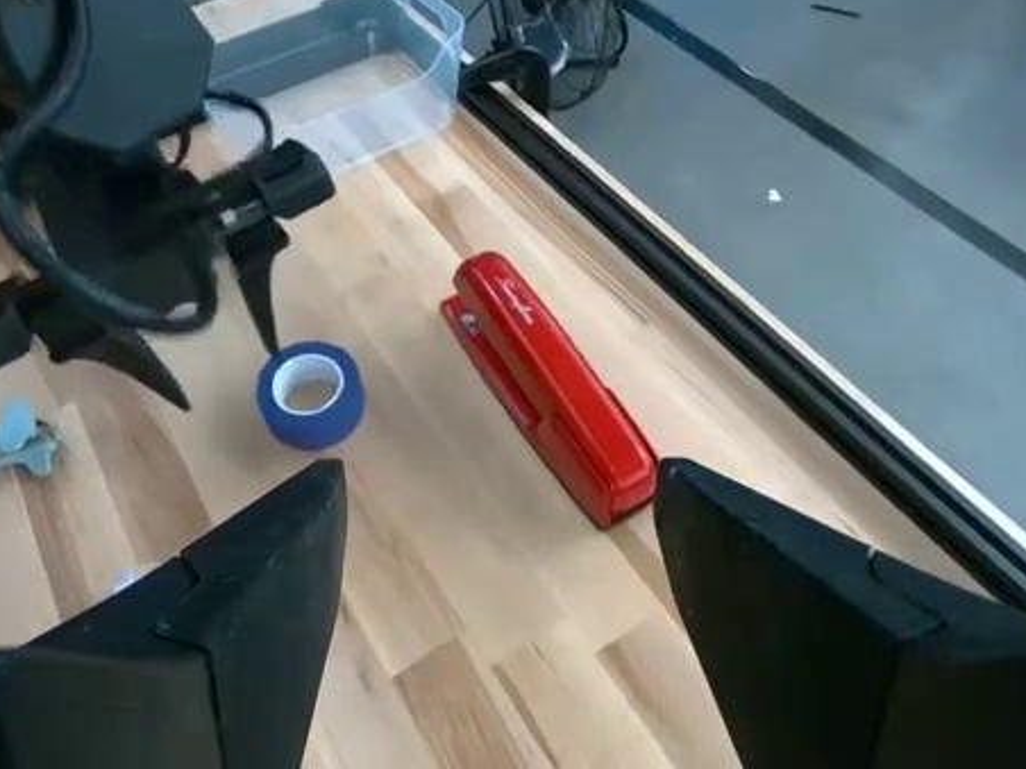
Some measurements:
How much does the stapler located at (550, 384) measure along its longest side? Tell me briefly.
Answer:
Roughly 16.9 cm.
What's the camera's distance to the stapler located at (550, 384)? Tell me briefly.
Answer:
39.3 cm or so.
